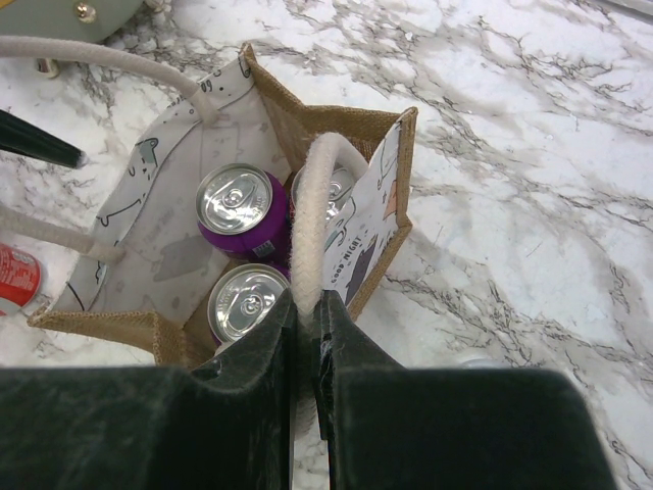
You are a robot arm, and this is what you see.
Which is more close to camera, the spot at (464, 406) or the spot at (433, 293)? The spot at (464, 406), by the look of it.
Distance of the spot at (422, 163) from the lens? The spot at (422, 163) sits about 15.5 in away.
Determine the distance from the spot at (223, 241) to the spot at (551, 233). ~11.1 in
Taking 0.6 in as the threshold, is the spot at (442, 469) beyond it from the camera? Yes
Camera-to-spot at (484, 41) range? 17.2 in.
Need to know the nearer one: the spot at (223, 241) or the spot at (551, 233). The spot at (223, 241) is the nearer one.
If you measured straight from the spot at (422, 163) to the spot at (484, 41) with a ruler, what would you get? Approximately 6.7 in.
